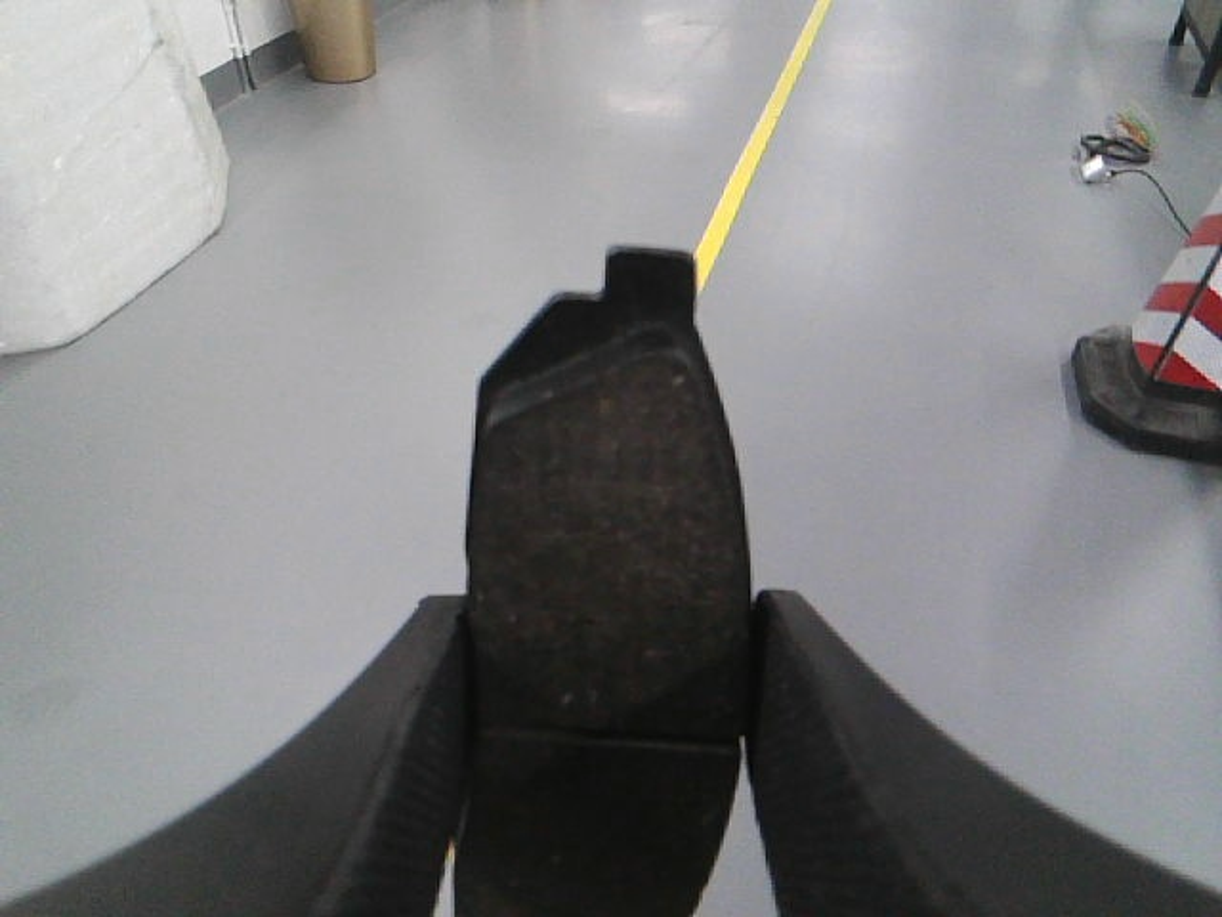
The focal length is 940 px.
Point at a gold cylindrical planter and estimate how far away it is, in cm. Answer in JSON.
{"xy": [350, 48], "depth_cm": 324.6}
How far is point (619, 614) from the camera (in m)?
0.122
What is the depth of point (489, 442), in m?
0.124
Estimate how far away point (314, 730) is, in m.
0.093
